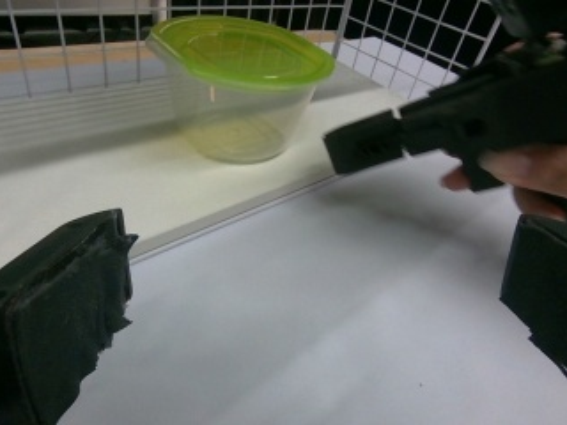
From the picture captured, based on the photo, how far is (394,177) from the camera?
29.7 cm

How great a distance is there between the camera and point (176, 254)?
0.651 ft

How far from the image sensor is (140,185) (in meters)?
0.211

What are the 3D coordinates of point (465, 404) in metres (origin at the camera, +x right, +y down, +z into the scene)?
(0.079, 0.084, 0.167)

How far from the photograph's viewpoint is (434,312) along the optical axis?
204 millimetres

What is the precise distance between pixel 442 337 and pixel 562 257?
0.131 m

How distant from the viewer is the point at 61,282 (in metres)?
0.066

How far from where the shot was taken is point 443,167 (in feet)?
1.065

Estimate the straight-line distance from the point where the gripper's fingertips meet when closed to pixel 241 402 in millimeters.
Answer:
80

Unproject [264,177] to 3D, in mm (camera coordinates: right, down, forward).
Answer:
(-12, -22, 240)

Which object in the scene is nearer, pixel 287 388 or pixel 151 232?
pixel 287 388

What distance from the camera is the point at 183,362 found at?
0.157 m

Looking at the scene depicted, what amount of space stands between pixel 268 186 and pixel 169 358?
0.115 m

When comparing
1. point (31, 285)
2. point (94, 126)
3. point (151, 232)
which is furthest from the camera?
point (94, 126)

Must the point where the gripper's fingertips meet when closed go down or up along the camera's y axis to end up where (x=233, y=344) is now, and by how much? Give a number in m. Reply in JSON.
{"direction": "down", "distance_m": 0.050}

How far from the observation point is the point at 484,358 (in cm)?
18.8

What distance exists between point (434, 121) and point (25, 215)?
7.84 inches

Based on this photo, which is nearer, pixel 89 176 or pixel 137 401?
pixel 137 401

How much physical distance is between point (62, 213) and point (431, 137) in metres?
0.182

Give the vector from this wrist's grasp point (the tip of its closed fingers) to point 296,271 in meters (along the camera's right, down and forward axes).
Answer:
(-0.001, 0.024, 0.093)

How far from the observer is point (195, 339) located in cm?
16.6

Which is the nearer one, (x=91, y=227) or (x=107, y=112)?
(x=91, y=227)

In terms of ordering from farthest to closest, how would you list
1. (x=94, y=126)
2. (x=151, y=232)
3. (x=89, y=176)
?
(x=94, y=126), (x=89, y=176), (x=151, y=232)

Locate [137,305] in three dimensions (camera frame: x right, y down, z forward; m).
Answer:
(-0.066, 0.042, 0.172)

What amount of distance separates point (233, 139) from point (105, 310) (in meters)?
0.165

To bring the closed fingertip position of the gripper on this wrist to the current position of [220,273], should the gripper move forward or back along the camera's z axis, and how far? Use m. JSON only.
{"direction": "forward", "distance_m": 0.081}

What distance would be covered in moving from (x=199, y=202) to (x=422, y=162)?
20.2 cm
